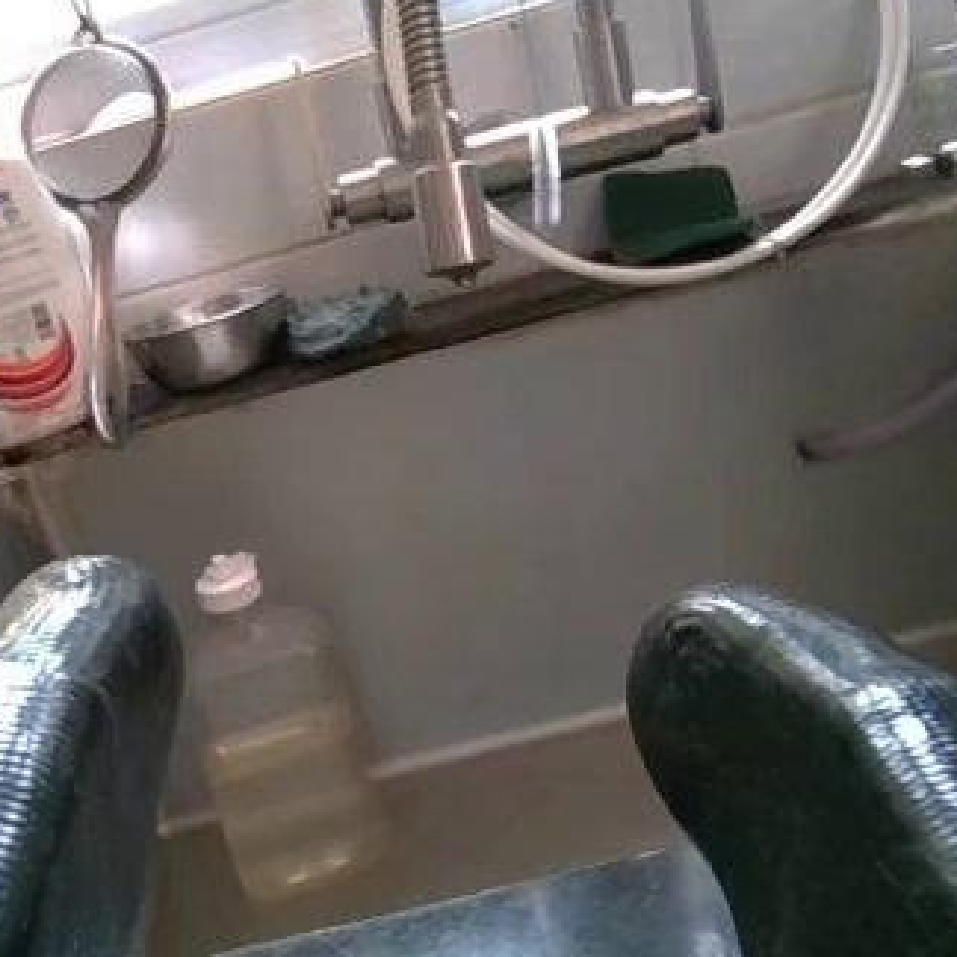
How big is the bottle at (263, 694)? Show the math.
Real span ~ 16.6 cm
Edge pixels: (225, 557), (318, 884)
Span in the image = sqrt((318 - 225)**2 + (884 - 557)**2) = 340 px
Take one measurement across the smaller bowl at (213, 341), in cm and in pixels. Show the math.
Real span ~ 7.2 cm
Edge pixels: (138, 362), (281, 323)
Span in the image = sqrt((281 - 138)**2 + (362 - 323)**2) = 148 px
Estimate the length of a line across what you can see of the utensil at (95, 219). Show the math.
Real span ~ 18.8 cm
Edge pixels: (95, 39), (95, 429)
Span in the image = 429 - 39 = 390 px
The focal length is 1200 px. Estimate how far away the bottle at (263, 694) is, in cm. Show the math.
Depth = focal length * real span / span in the image = 1200 * 16.6 / 340 = 58.6 cm
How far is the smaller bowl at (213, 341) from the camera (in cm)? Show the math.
Depth = focal length * real span / span in the image = 1200 * 7.2 / 148 = 58.4 cm
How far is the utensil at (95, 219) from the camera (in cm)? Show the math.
Depth = focal length * real span / span in the image = 1200 * 18.8 / 390 = 57.8 cm
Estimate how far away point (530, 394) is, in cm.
57.5
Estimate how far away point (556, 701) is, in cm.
63.3
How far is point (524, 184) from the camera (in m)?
0.550
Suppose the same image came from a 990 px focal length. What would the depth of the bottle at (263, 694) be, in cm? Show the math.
Depth = focal length * real span / span in the image = 990 * 16.6 / 340 = 48.3 cm
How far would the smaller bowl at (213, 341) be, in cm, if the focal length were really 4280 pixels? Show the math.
Depth = focal length * real span / span in the image = 4280 * 7.2 / 148 = 208.2 cm
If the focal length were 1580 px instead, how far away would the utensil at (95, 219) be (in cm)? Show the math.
Depth = focal length * real span / span in the image = 1580 * 18.8 / 390 = 76.2 cm
